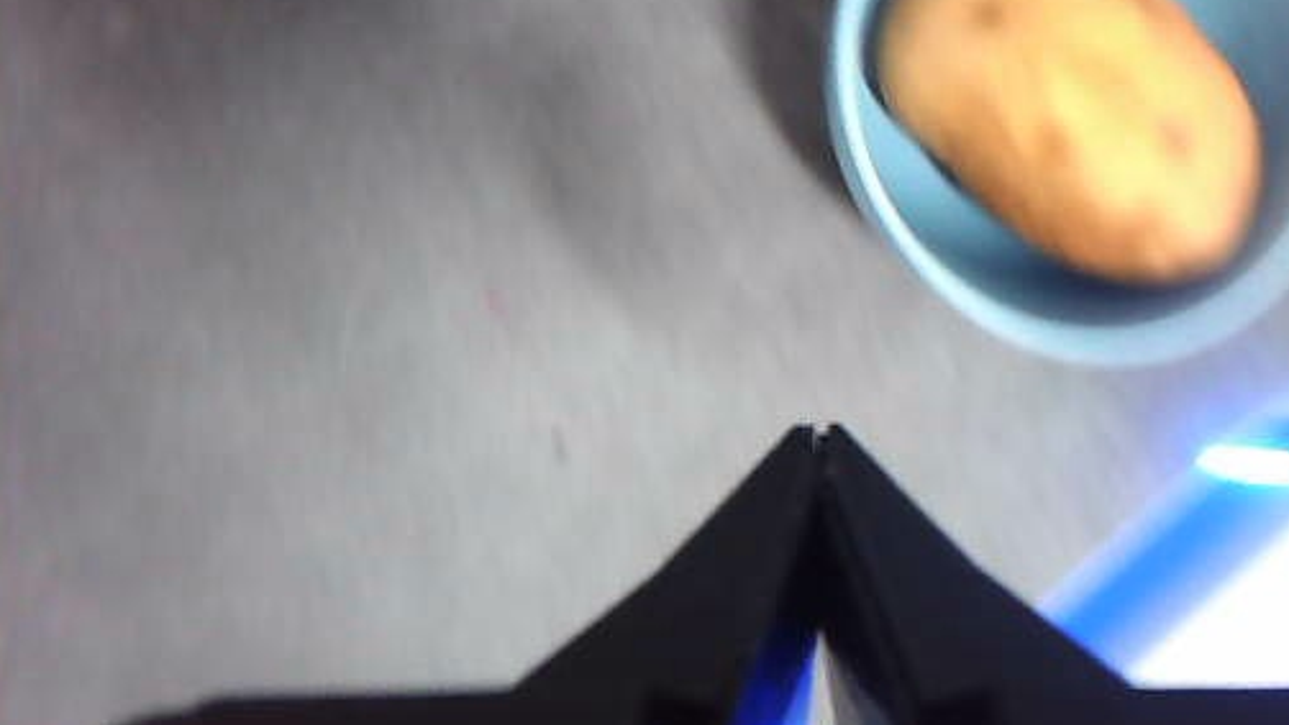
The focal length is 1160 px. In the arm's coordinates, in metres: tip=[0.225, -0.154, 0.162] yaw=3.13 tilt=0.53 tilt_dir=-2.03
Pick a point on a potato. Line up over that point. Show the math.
Potato: at (1039, 62)
Spot straight below the gripper: (659, 429)
Gap right in the picture: about 0.074 m
Gap up in the picture: about 0.080 m
Picture right, in the arm's axes = (cos(yaw), sin(yaw)) = (cos(3.13), sin(3.13)) = (-1.000, 0.012)
Picture up, in the arm's axes = (-sin(yaw), cos(yaw)) = (-0.012, -1.000)
Move = gap right * picture right + gap up * picture up = 0.074 * (-1.000, 0.012) + 0.080 * (-0.012, -1.000) = (-0.075, -0.079) m
New position = tip + move = (0.225, -0.154) + (-0.075, -0.079) = (0.150, -0.233) m
Distance to move = sqrt((-0.075)^2 + (-0.079)^2) = 0.109 m
Lined up before moving (within 0.02 m)? 0.109 >= 0.02, so no
